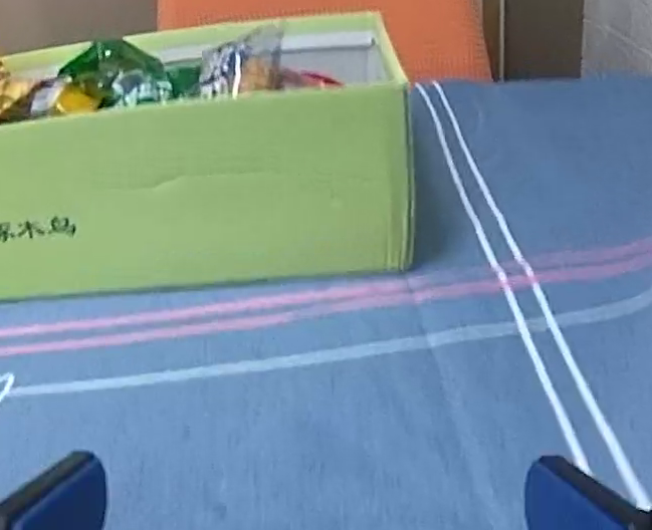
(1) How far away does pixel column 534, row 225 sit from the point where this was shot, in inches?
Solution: 14.9 inches.
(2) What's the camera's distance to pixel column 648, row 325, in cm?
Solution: 29.7 centimeters.
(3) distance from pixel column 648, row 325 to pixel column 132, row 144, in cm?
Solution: 23.5 centimeters.
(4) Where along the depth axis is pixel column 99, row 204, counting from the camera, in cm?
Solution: 32.7 centimeters.
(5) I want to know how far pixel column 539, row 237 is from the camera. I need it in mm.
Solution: 366 millimeters.
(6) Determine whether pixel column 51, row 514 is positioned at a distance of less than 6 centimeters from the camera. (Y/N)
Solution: N.
